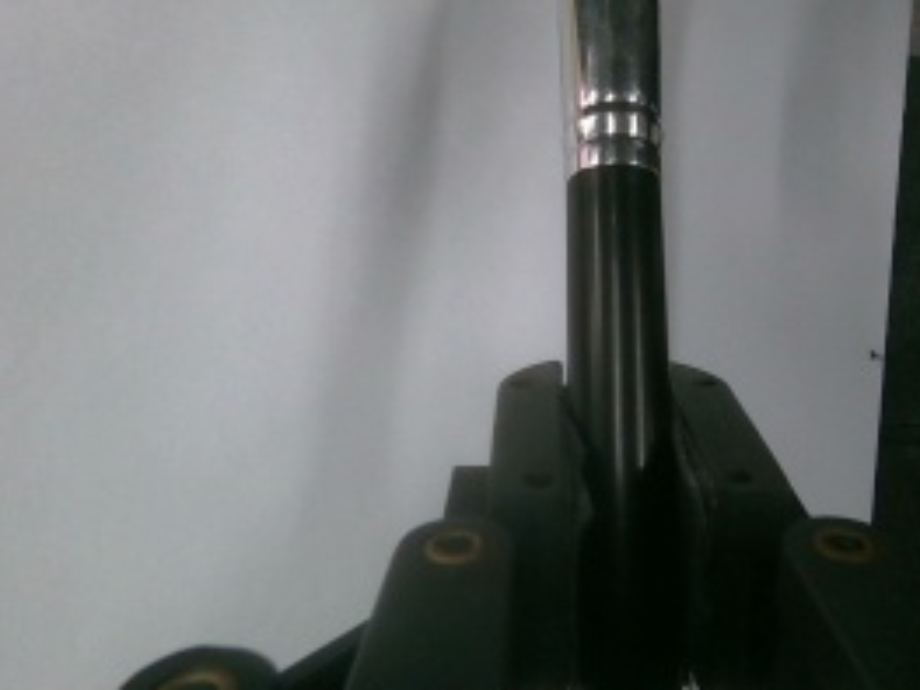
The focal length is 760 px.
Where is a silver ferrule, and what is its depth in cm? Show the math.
Location: (610, 22)
Opposite edges: (564, 66), (655, 66)
Apparent span = 655 − 564 = 91 px
Real span ≈ 1.0 cm
Depth = focal length × real span / apparent span = 760 × 1.0 / 91 = 8.4 cm
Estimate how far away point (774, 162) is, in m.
0.17
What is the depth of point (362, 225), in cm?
15.6
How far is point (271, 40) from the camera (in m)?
0.17
